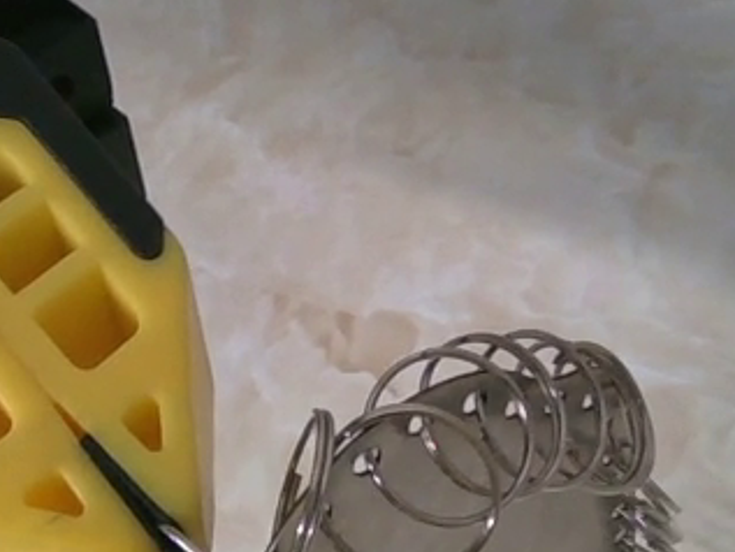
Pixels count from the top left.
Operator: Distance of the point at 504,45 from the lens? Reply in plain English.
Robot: It's 34.1 cm away.
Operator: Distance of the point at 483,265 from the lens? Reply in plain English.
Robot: It's 30.8 cm away.
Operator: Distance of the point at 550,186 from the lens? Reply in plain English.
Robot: It's 30.4 cm away.
